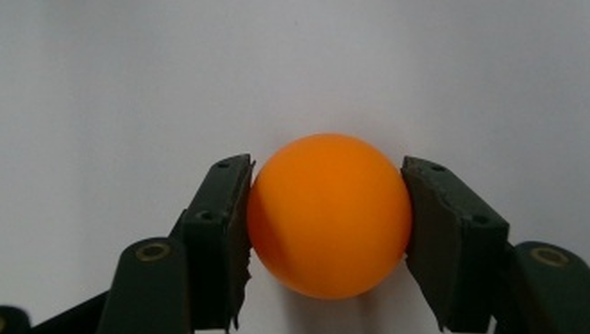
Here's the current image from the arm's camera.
Given 2.9 in, is pixel [540, 109] nearer the camera than that? True or false?
Answer:
false
Report the depth value at pixel [70, 263]. Use inches. Just the number.
Answer:
4.8
orange ball visible? True or false?
Answer:
true
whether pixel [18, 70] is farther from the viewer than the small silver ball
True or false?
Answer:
not in the image
